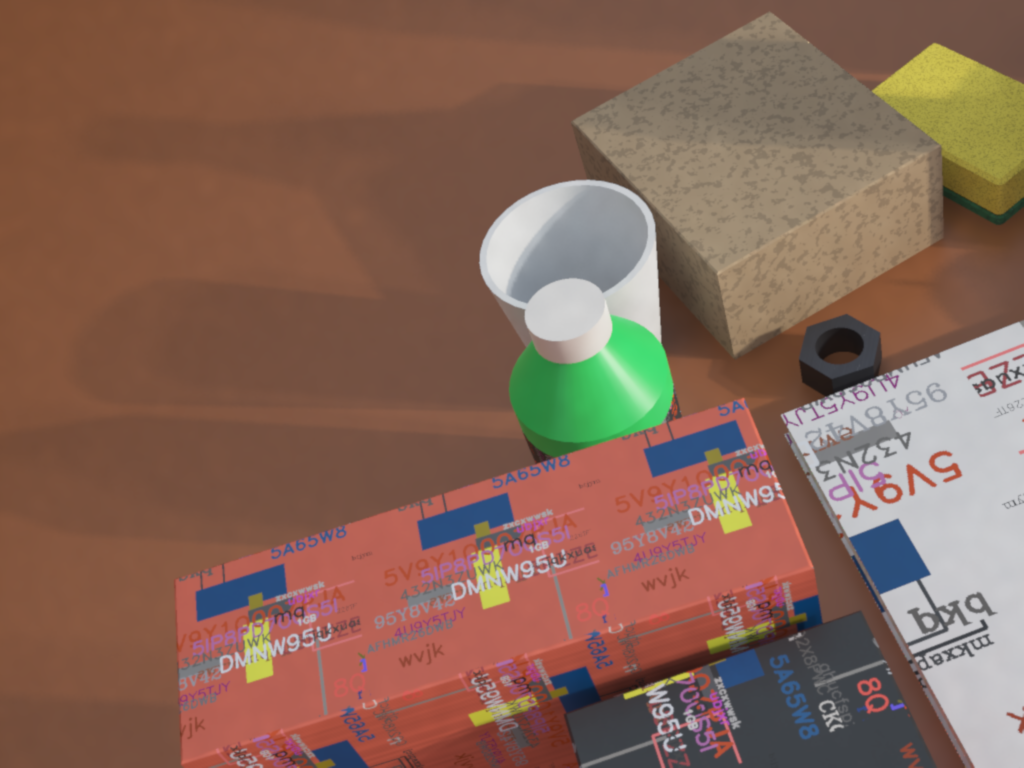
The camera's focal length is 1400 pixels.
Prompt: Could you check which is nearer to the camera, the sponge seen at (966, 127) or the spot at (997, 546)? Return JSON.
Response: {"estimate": "spot at (997, 546)"}

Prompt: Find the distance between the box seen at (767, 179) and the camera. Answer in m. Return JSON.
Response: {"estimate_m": 0.624}

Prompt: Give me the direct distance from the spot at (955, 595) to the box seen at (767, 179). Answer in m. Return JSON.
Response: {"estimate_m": 0.204}

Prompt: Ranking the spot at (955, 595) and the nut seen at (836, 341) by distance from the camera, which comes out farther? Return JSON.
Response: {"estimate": "nut seen at (836, 341)"}

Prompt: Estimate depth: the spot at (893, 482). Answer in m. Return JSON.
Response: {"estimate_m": 0.563}

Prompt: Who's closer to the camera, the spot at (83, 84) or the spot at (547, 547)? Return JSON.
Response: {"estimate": "spot at (547, 547)"}

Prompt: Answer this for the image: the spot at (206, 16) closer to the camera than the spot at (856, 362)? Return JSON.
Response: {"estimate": false}

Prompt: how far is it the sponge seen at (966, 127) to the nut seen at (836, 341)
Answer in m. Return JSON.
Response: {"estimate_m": 0.126}

